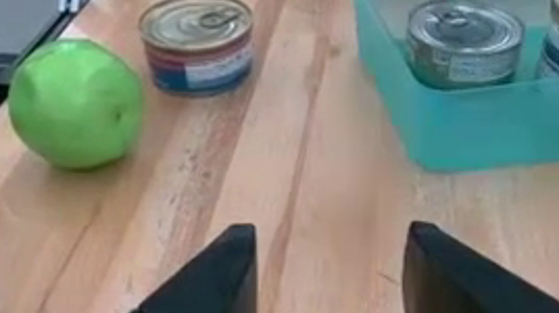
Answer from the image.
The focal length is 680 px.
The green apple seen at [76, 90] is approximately 7.9 cm in width.
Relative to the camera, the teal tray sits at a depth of 41.0 cm.
